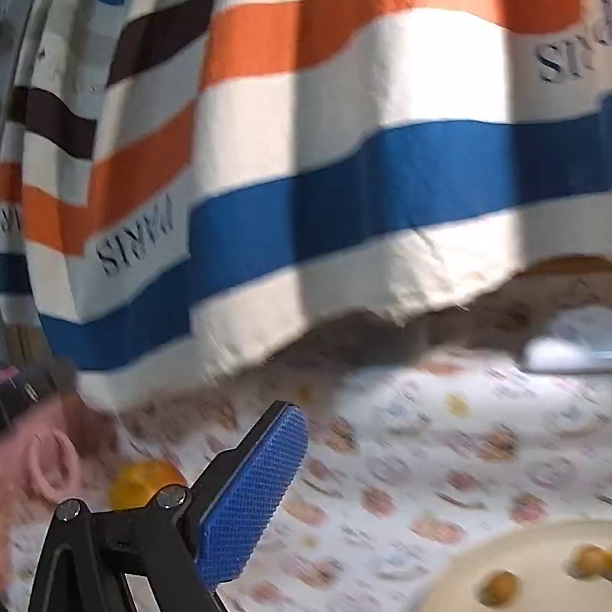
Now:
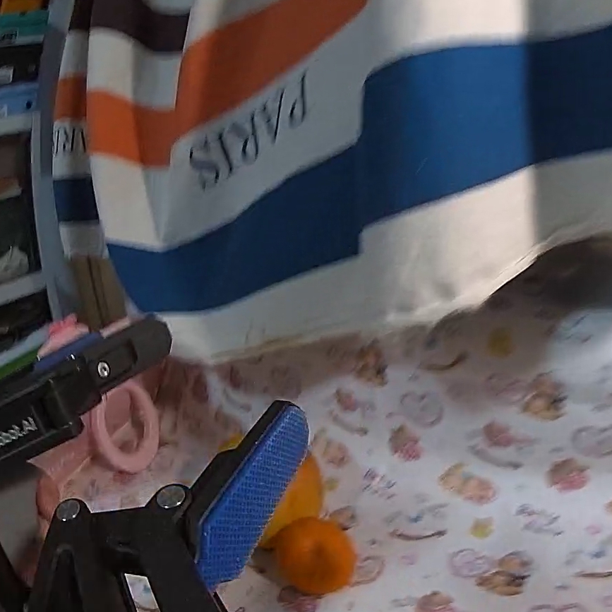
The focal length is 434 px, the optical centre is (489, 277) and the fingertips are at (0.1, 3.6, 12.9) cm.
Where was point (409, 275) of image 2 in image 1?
[215, 342]
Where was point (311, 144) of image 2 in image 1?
[175, 249]
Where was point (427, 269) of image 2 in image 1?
[225, 337]
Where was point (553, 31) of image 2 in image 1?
[311, 164]
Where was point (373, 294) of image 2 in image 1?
[198, 356]
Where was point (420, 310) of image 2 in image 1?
[224, 367]
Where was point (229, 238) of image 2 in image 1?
[127, 317]
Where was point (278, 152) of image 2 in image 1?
[156, 254]
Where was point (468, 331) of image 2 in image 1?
[284, 386]
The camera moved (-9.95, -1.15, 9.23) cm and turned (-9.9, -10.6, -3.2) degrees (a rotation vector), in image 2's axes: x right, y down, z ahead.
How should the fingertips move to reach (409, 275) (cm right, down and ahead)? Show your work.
Match in image 1: (215, 342)
Lens distortion: too large to triangulate
Depth by eye ≈ 18.0 cm
Right of the camera = (x - centre x) × depth / focal length = (409 - 489) × 18.0 / 434 = -3.3 cm
Down from the camera = (y - centre y) × depth / focal length = (275 - 277) × 18.0 / 434 = -0.1 cm
From the fingertips = (right, down, depth) - fingertips = (-3.3, -0.1, 18.0) - (0.1, 3.6, 12.9) = (-3.4, -3.7, 5.1) cm
Between the fingers? no
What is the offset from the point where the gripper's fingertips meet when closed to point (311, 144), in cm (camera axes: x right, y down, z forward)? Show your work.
Match in image 1: (175, 249)
Lens distortion: too large to triangulate
Depth by eye ≈ 24.4 cm
Right of the camera ≈ -11.0 cm
Down from the camera ≈ -8.3 cm
From the fingertips = (right, down, depth) - fingertips = (-11.0, -8.3, 24.4) - (0.1, 3.6, 12.9) = (-11.1, -11.9, 11.5) cm
Between the fingers? no
